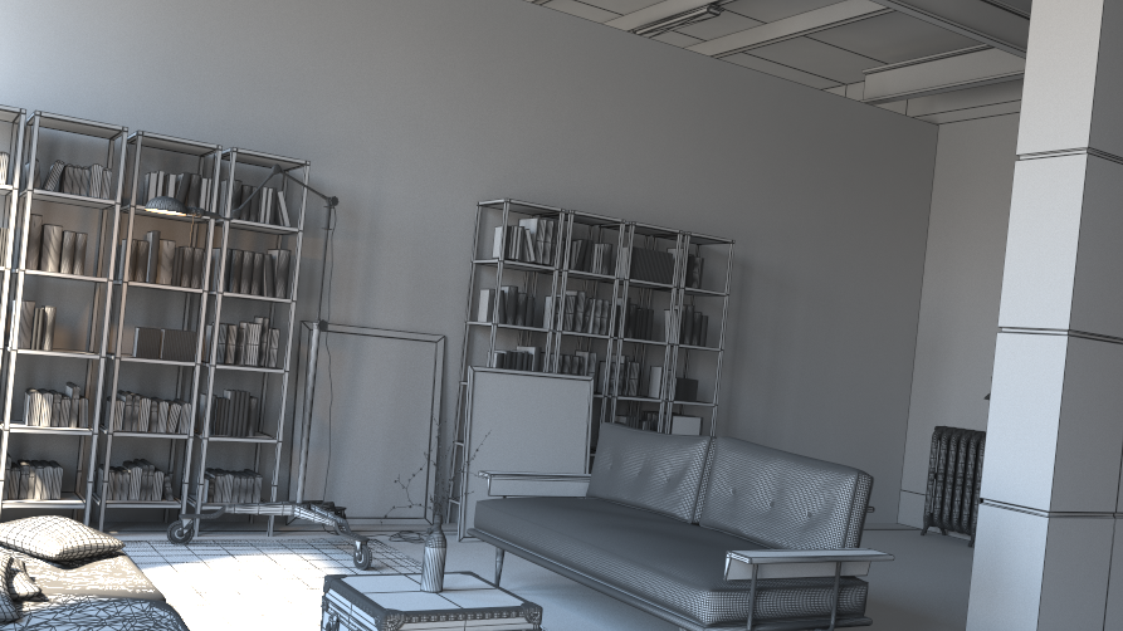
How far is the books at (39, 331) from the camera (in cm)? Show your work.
Endpoints: (41, 307), (36, 350)
Real span ≈ 23.6 cm
Span in the image = √((41 - 36)² + (350 - 307)²) = 43 px
Focal length ≈ 1120 px
Depth = focal length × real span / span in the image = 1120 × 23.6 / 43 = 614.7 cm
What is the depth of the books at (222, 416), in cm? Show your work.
Endpoints: (224, 396), (220, 435)
Real span ≈ 23.5 cm
Span in the image = √((224 - 220)² + (435 - 396)²) = 39 px
Depth = focal length × real span / span in the image = 1120 × 23.5 / 39 = 674.9 cm
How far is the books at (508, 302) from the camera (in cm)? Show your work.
Endpoints: (509, 285), (507, 324)
Real span ≈ 26.8 cm
Span in the image = √((509 - 507)² + (324 - 285)²) = 39 px
Depth = focal length × real span / span in the image = 1120 × 26.8 / 39 = 769.6 cm
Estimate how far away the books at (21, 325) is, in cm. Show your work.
Endpoints: (24, 301), (20, 349)
Real span ≈ 26.0 cm
Span in the image = √((24 - 20)² + (349 - 301)²) = 48 px
Depth = focal length × real span / span in the image = 1120 × 26.0 / 48 = 606.7 cm
